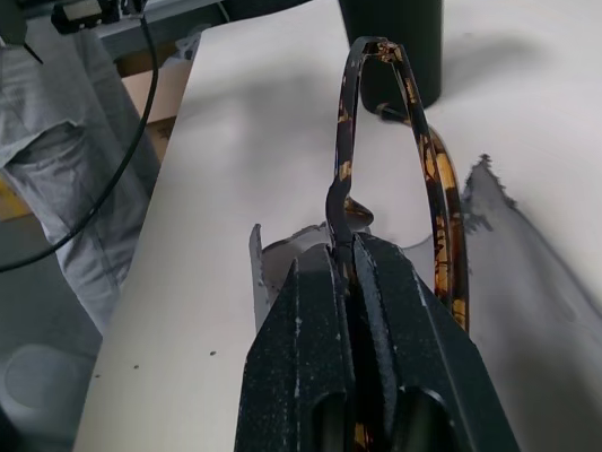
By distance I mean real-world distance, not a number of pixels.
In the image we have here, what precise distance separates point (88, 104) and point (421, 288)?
90.8 centimetres

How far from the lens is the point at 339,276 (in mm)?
76

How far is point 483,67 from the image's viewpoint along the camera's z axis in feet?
1.120

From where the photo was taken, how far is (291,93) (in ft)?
1.291

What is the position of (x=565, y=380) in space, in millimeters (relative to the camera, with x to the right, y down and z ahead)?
(89, 52, 149)

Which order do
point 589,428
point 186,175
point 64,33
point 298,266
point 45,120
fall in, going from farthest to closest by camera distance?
point 45,120 → point 186,175 → point 64,33 → point 589,428 → point 298,266

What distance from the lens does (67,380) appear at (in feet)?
1.307

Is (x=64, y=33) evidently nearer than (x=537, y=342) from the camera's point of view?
No

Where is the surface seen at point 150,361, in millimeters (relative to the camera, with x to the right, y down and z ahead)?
(-71, 64, 210)

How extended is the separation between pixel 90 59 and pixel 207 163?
70.5cm

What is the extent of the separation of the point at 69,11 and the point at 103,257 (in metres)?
0.743

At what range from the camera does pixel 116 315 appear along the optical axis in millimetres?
239

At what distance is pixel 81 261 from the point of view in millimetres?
897

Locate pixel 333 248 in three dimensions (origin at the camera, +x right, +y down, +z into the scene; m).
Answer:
(0.007, 0.004, 0.091)

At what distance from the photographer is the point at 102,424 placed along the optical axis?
190mm

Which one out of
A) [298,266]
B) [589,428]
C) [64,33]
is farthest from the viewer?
[64,33]

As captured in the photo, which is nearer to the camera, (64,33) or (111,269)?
(64,33)

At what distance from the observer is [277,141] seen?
33.2cm

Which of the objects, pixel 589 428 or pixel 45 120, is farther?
pixel 45 120

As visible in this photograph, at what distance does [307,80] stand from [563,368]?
321 mm

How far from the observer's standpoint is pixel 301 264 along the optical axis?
78 mm

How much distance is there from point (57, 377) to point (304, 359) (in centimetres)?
41.2

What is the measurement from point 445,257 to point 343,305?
0.128ft
